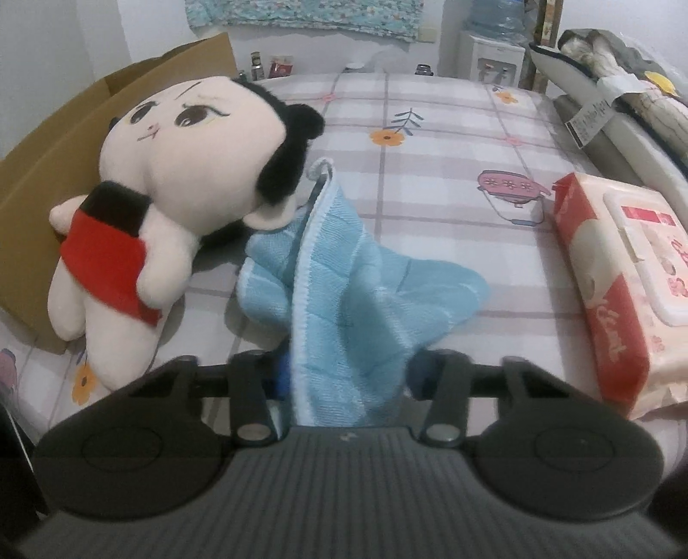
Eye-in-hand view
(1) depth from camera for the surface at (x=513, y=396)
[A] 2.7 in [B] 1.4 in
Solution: A
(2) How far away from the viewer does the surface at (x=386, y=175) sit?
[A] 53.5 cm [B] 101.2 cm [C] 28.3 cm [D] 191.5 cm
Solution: C
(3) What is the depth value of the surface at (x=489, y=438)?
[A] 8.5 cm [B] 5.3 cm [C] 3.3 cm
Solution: B
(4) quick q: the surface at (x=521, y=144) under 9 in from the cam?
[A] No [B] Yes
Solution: A
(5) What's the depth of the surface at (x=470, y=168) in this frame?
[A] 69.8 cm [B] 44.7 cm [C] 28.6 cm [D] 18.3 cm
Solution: C
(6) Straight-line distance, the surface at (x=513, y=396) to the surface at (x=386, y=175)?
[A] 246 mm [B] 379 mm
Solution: A
